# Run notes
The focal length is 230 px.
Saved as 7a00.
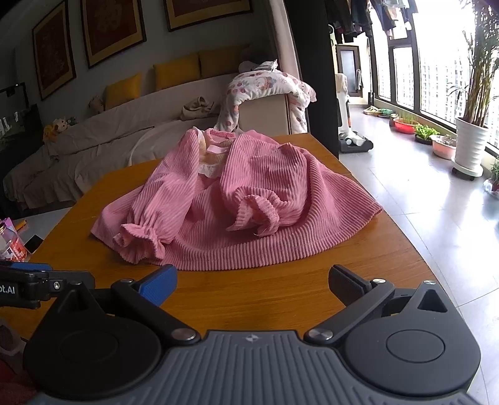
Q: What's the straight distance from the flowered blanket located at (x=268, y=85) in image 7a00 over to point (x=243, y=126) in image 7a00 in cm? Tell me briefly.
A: Around 22.3 cm, point to point.
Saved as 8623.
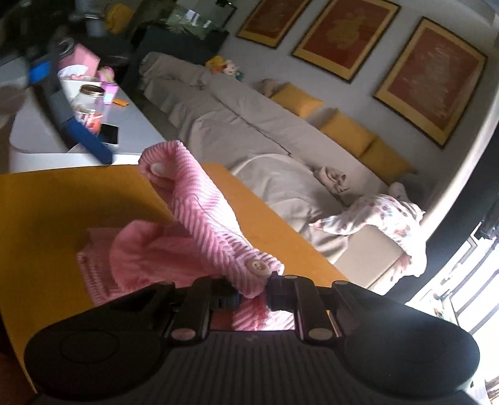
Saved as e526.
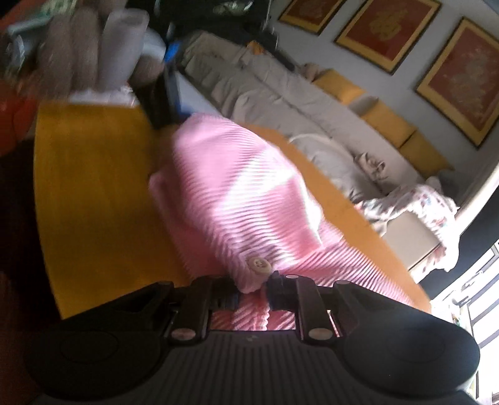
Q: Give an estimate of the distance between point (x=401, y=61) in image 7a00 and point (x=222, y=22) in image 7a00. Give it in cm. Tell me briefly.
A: Roughly 237.5 cm.
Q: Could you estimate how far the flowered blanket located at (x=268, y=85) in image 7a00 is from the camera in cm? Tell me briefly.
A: The flowered blanket located at (x=268, y=85) in image 7a00 sits about 86.5 cm away.
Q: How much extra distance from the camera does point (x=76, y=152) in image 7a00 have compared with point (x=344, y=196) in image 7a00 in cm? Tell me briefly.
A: Roughly 142.1 cm.
